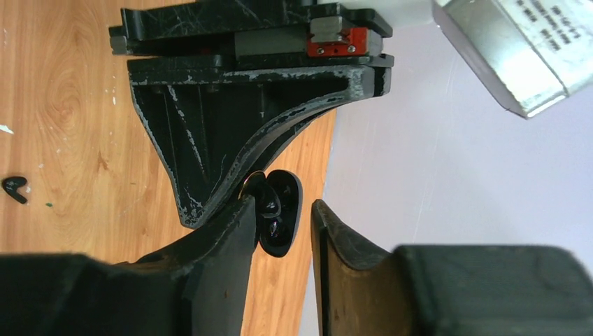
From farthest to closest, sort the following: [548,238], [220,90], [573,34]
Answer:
[548,238]
[220,90]
[573,34]

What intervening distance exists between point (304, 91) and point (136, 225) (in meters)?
0.381

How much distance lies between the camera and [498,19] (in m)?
0.077

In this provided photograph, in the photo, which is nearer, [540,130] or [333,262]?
[333,262]

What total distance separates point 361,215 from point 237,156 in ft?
2.004

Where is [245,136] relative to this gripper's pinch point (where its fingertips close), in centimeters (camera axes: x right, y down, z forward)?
(-1.4, -3.0, -2.4)

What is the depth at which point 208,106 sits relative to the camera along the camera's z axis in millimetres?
129

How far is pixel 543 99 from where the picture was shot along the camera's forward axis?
7.6cm

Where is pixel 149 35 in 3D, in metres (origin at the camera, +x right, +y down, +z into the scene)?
(-0.053, -0.049, 0.111)

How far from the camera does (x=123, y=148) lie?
14.47 inches

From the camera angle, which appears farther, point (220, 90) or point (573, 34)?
point (220, 90)

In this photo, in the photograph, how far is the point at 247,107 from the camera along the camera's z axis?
0.118 metres

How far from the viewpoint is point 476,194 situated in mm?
556

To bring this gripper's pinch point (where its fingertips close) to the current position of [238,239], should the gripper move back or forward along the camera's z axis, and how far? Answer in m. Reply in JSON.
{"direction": "back", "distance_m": 0.032}

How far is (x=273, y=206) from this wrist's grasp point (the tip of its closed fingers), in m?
0.010

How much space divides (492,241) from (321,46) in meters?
0.594

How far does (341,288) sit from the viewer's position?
6.5 cm

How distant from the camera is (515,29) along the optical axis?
7.6 centimetres

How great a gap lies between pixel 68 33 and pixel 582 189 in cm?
72.3

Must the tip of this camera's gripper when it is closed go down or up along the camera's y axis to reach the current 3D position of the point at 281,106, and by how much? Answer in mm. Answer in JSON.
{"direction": "up", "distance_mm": 40}

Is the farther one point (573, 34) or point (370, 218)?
point (370, 218)

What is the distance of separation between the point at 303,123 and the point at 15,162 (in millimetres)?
313

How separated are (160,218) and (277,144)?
1.107 ft

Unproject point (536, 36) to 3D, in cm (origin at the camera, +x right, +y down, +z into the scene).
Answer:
(6.1, -3.3, 7.5)

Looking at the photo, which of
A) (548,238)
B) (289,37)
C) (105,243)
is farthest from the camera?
(548,238)

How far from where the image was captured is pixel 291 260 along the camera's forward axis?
0.709m

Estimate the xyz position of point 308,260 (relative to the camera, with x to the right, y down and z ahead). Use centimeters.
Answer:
(3.9, 24.1, 77.1)
